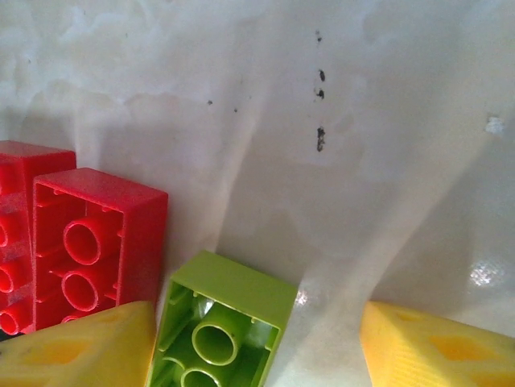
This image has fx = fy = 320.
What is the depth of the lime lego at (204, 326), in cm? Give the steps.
True size ≈ 3.4 cm
Edge pixels: (162, 315), (278, 345)
Apparent size = √((278 - 162)² + (345 - 315)²) = 120 px
Distance = focal length × true size / apparent size = 320 × 3.4 / 120 = 9.1 cm
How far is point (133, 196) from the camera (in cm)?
9.0
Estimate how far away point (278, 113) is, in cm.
8.6
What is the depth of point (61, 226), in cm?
9.6
